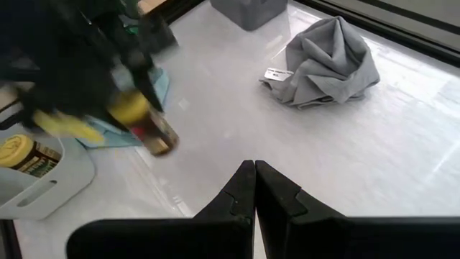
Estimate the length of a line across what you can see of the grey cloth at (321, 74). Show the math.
Physical size ≈ 14.7 cm
Edge pixels: (292, 104), (360, 36)
Size in pixels = sqrt((360 - 292)^2 + (104 - 36)^2) = 96 px
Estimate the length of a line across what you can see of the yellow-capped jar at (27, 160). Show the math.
Physical size ≈ 4.8 cm
Edge pixels: (24, 171), (33, 141)
Size in pixels = sqrt((33 - 24)^2 + (171 - 141)^2) = 31 px
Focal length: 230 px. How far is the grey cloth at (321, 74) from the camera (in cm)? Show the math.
Distance = focal length * physical size / size in pixels = 230 * 14.7 / 96 = 35.2 cm
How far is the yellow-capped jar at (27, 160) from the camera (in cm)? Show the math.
Distance = focal length * physical size / size in pixels = 230 * 4.8 / 31 = 35.6 cm
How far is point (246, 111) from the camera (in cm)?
42.6
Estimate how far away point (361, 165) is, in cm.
34.1
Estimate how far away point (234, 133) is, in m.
0.408
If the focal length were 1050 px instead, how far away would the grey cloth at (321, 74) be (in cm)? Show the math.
Distance = focal length * physical size / size in pixels = 1050 * 14.7 / 96 = 160.8 cm
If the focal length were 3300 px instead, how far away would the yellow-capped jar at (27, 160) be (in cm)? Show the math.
Distance = focal length * physical size / size in pixels = 3300 * 4.8 / 31 = 511.0 cm
